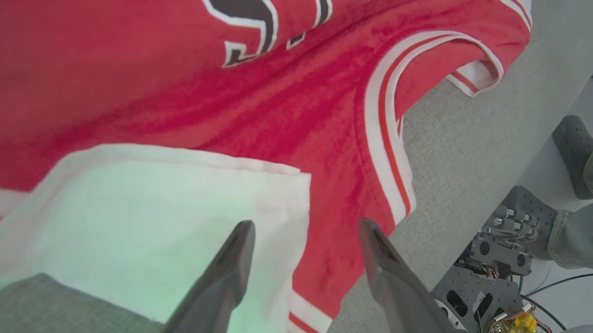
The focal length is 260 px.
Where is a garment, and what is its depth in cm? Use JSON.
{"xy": [122, 224], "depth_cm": 11.4}
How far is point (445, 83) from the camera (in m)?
0.19
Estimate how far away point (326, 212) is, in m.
0.15
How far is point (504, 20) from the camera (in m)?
0.20
